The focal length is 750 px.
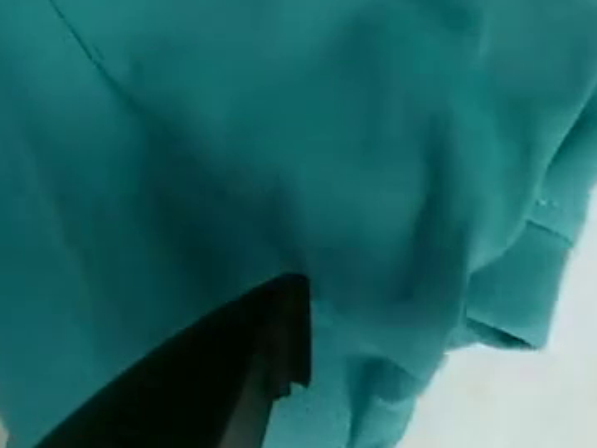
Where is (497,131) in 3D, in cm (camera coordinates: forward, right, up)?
(14.2, 3.8, 1.8)

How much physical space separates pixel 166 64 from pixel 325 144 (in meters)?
0.035

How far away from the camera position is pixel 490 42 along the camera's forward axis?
0.143m

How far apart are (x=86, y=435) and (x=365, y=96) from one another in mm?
82

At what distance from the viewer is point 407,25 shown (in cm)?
14.5

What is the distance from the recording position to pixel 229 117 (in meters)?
0.149

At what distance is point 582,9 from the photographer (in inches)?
5.47

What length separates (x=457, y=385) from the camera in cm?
17.7

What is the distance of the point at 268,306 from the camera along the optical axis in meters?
0.124

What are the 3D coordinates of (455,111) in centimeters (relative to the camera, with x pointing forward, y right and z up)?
(14.3, 3.0, 2.2)

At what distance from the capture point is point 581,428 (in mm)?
177

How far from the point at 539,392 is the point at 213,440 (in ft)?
0.348

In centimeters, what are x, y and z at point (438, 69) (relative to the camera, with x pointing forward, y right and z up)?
(14.4, 2.7, 3.0)

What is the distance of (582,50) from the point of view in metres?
0.140

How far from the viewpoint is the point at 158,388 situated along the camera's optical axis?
0.336ft

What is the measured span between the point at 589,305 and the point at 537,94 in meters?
0.055
